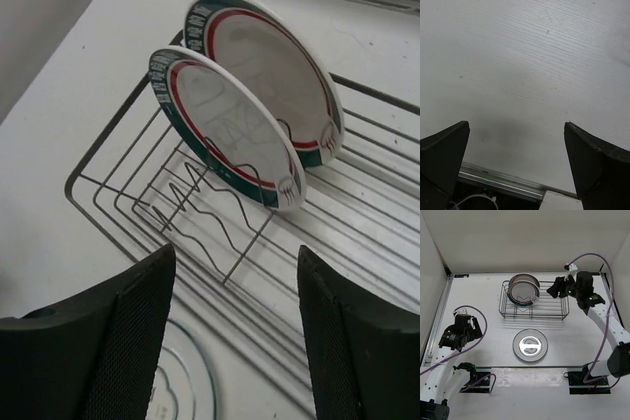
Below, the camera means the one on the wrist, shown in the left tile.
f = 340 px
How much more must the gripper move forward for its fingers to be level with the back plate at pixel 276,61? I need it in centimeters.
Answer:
approximately 23.2 cm
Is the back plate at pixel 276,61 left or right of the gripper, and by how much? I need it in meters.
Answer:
0.029 m to the right
